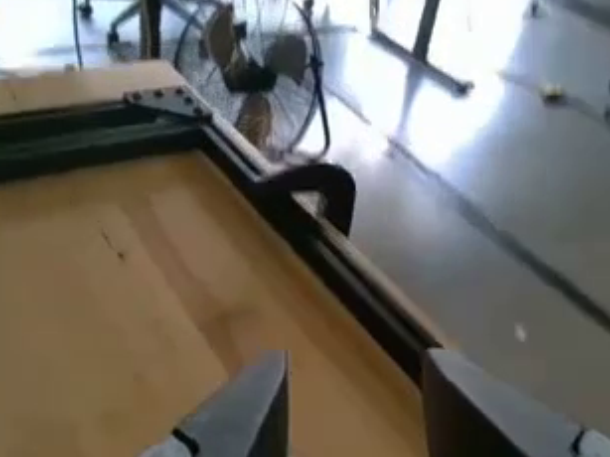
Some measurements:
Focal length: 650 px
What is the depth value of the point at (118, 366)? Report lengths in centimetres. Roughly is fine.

The camera is 36 cm from the point at (118, 366).

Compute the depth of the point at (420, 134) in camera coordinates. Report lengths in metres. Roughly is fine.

It's about 2.53 m away.

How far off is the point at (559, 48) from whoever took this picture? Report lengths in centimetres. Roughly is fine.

365 cm or so.

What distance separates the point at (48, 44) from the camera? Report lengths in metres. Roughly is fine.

It's 2.59 m away.

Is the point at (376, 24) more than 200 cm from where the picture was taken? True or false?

True

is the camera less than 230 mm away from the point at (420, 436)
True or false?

False

